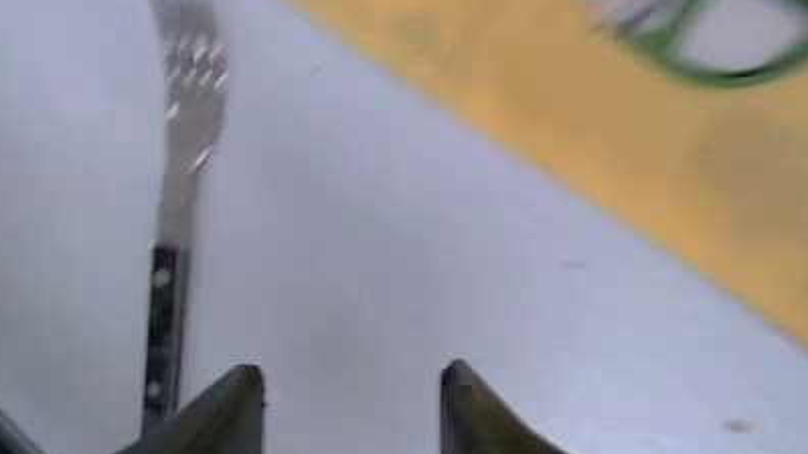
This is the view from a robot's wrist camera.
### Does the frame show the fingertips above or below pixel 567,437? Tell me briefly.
In the frame, the fingertips are above pixel 567,437.

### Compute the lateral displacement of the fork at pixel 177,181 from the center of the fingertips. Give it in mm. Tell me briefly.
About 66 mm to the left, I think.

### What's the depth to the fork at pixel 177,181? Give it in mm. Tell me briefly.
I'd estimate 284 mm.

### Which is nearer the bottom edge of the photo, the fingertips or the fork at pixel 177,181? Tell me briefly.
The fingertips are nearer the bottom of the photo than the fork at pixel 177,181.

